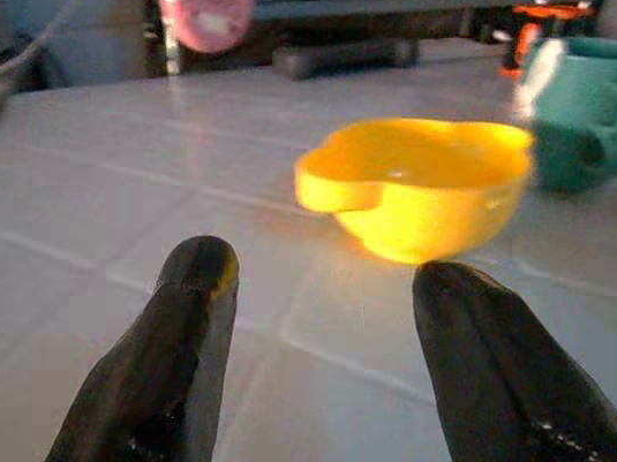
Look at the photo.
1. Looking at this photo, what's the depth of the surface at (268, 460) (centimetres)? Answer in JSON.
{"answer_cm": 15.1}
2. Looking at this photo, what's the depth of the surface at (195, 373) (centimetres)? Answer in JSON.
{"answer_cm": 6.5}
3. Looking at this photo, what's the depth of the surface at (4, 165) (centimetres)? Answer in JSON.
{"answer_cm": 37.4}
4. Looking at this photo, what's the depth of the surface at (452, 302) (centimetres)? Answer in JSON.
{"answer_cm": 8.7}
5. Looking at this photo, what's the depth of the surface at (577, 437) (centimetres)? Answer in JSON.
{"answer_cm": 5.8}
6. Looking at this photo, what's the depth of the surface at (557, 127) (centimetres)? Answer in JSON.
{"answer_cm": 29.7}
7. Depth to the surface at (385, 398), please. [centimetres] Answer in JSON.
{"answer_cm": 17.4}
